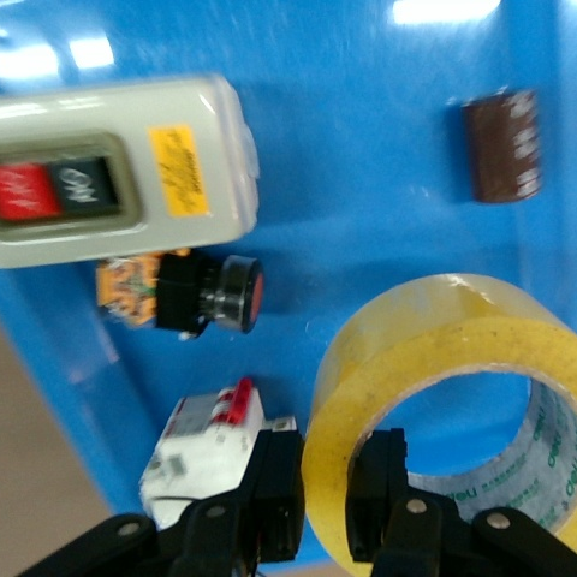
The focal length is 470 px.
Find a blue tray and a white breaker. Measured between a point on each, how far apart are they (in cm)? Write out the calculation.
Blue tray: at (352, 89), depth ≈ 20.0 cm
White breaker: at (203, 450), depth ≈ 22.8 cm
Difference in the image plane ≈ 18.1 cm
Depth difference = 22.8 - 20.0 = 2.8 cm
Total distance = sqrt(difference in the image plane^2 + depth difference^2) = sqrt(18.1^2 + 2.8^2) = 18.3 cm
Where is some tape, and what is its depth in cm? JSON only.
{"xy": [433, 329], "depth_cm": 11.4}
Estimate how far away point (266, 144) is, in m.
0.21
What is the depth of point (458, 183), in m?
0.22
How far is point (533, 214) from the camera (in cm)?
21.8
